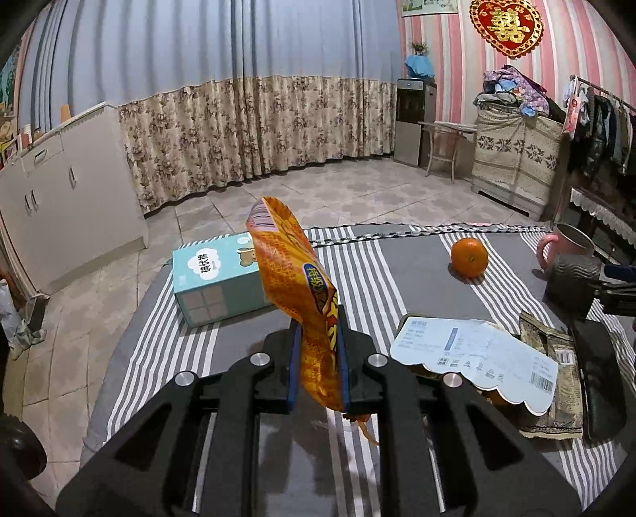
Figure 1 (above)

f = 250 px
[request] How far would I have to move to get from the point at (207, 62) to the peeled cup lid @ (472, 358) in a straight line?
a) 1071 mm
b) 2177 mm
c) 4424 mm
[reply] b
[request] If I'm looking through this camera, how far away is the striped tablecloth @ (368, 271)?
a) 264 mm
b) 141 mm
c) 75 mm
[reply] a
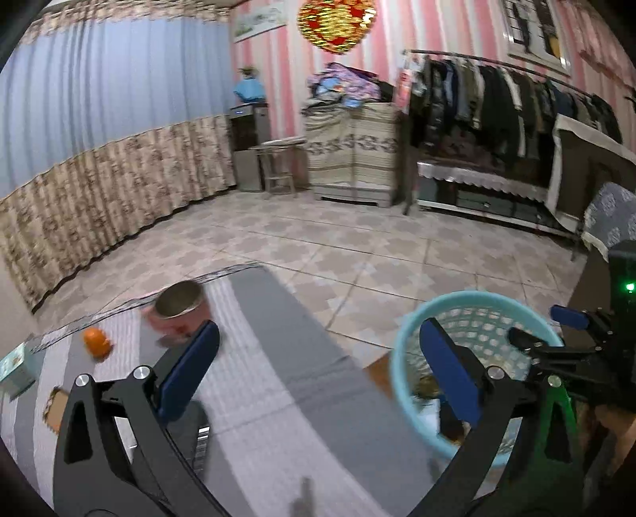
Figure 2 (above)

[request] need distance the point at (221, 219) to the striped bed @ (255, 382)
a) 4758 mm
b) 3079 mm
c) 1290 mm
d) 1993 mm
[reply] d
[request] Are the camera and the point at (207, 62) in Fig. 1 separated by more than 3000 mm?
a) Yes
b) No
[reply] b
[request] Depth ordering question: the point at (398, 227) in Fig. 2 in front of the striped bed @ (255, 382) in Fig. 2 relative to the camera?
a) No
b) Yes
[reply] a
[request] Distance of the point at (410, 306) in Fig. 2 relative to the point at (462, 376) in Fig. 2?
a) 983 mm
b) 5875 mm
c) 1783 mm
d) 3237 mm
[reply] a
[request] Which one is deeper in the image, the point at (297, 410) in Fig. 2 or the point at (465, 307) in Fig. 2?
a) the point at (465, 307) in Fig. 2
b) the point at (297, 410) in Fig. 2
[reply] a
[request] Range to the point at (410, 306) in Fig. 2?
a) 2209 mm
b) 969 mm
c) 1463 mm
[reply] b
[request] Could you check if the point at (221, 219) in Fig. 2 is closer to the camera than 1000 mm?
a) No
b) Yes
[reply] a
